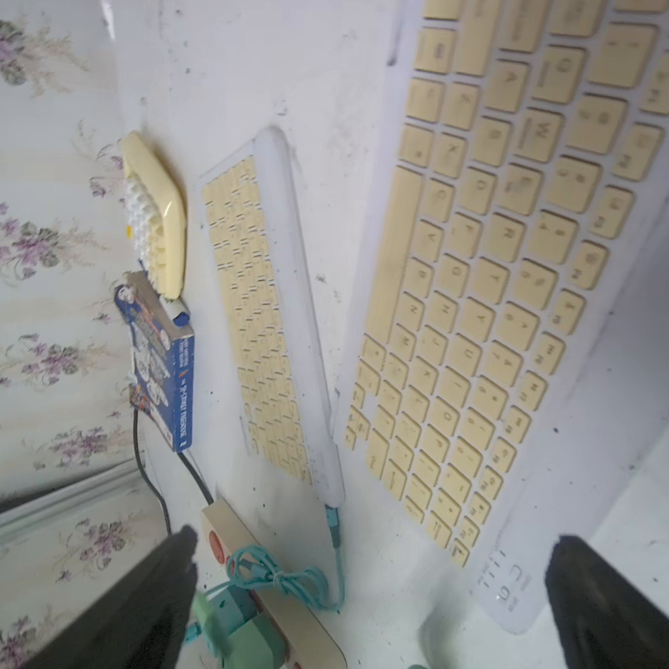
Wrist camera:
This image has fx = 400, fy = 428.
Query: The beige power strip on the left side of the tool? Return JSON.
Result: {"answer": true}
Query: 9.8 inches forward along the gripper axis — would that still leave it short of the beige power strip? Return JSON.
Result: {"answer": false}
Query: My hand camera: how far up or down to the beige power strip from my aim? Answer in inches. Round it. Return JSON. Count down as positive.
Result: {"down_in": 12}
